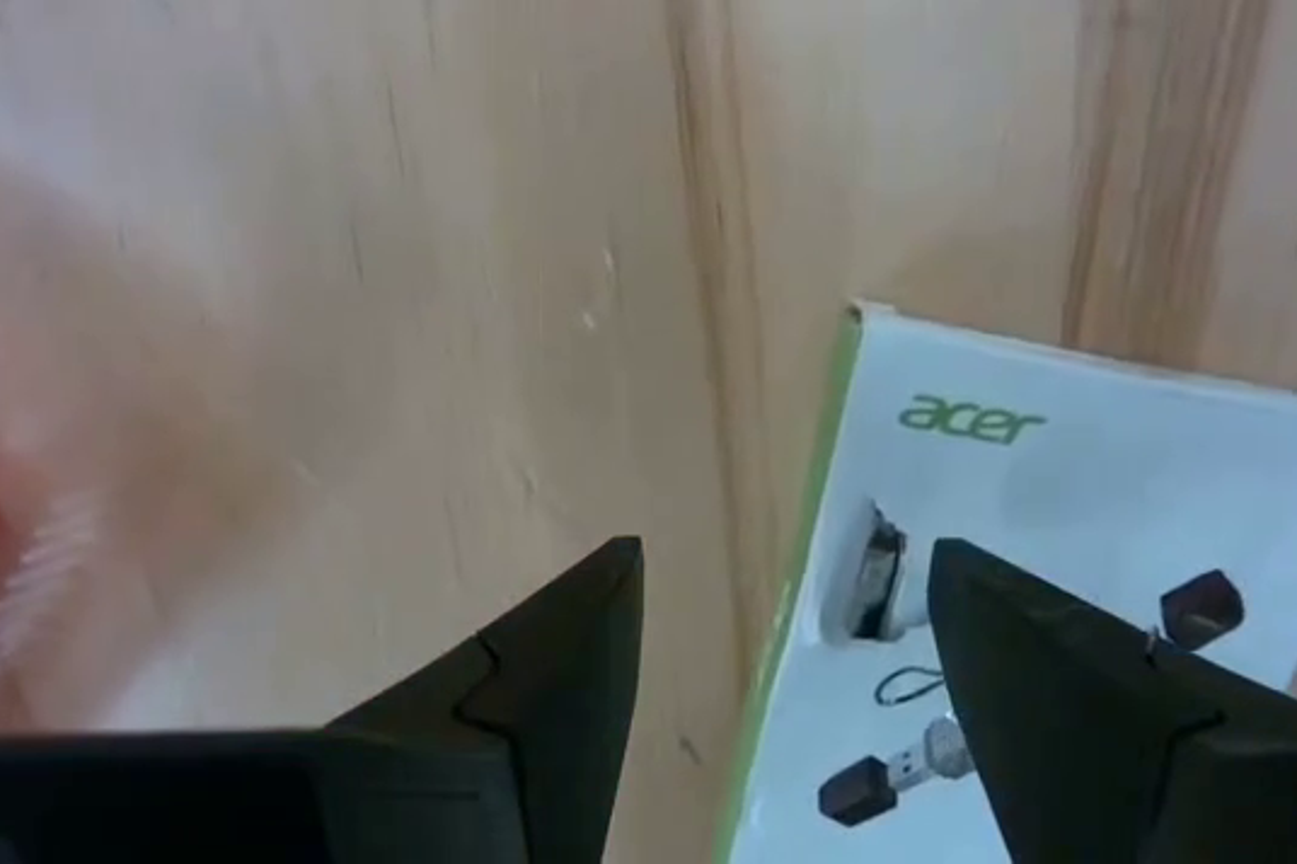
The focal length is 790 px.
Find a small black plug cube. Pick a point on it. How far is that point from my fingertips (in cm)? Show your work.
Where the fingertips would meet: at (790, 576), depth ≈ 11.0 cm
Small black plug cube: at (860, 795), depth ≈ 15.9 cm
Ahead = object depth - fingertip depth = 15.9 - 11.0 = 4.9 cm
Right of the fingertips ≈ 1.9 cm
Down from the fingertips ≈ 5.4 cm
Straight-line distance = √(ahead² + right² + down²) = √(4.9² + 1.9² + 5.4²) = 7.5 cm
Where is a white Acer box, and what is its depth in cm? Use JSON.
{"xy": [1128, 475], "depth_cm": 13.8}
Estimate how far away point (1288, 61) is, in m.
0.130
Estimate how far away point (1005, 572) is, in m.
0.093
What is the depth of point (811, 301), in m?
0.145
